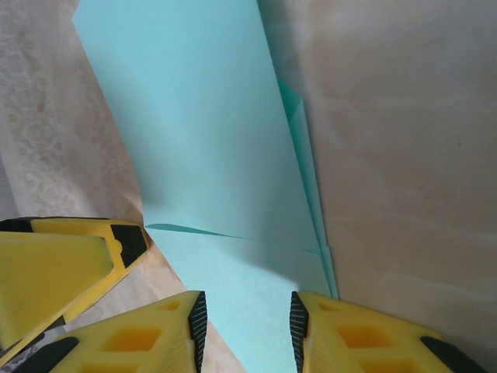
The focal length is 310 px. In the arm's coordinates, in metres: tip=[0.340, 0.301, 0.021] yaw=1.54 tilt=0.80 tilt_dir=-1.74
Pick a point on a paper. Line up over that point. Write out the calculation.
Paper: pixel (183, 70)
Where the gripper would land: (274, 288)
Error right in the image ~ -0.040 m
Error up in the image ~ 0.068 m
Image right, in the arm's axes = (cos(yaw), sin(yaw)) = (cos(1.54), sin(1.54)) = (0.031, 1.000)
Image up, in the arm's axes = (-sin(yaw), cos(yaw)) = (-1.000, 0.031)
Move = error right * image right + error up * image up = -0.040 * (0.031, 1.000) + 0.068 * (-1.000, 0.031) = (-0.069, -0.038) m
Goal = tip + move = (0.340, 0.301) + (-0.069, -0.038) = (0.271, 0.263) m
Length of the move = sqrt((-0.069)**2 + (-0.038)**2) = 0.079 m
Lined up already (within 0.02 m)? 0.079 >= 0.02, so no
